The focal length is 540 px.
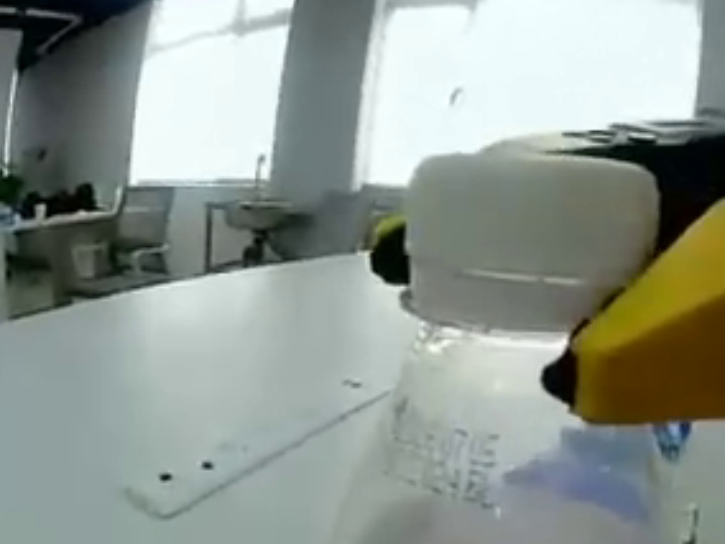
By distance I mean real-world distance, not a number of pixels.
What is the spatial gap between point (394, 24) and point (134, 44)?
2.70m

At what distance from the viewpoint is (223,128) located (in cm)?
367.6

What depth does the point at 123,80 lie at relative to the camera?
4.33 m

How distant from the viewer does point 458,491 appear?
63 mm

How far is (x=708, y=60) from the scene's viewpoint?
1.94 m

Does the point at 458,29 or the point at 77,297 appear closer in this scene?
the point at 458,29

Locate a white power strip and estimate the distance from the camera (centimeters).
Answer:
(261,450), 38.5 centimeters

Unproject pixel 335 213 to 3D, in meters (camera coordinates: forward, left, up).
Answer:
(1.810, 0.094, 0.198)

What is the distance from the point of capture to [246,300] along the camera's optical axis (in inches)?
34.31

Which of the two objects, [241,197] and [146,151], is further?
[146,151]

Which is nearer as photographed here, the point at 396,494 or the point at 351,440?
the point at 396,494

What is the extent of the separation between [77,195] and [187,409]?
11.235ft

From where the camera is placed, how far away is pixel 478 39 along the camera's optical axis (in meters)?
2.64

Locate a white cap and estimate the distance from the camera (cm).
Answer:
[522, 223], 6.0 cm

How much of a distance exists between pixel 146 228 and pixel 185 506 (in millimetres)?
2918

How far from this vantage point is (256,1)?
3481 millimetres

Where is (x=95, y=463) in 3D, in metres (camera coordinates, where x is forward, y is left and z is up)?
(0.350, 0.207, -0.128)

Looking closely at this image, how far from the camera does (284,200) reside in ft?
10.76

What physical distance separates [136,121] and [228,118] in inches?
49.03
